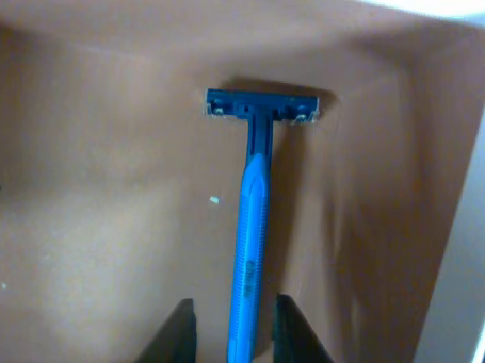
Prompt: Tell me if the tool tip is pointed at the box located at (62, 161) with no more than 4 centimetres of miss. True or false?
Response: False.

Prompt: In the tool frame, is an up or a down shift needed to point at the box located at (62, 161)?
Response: Up.

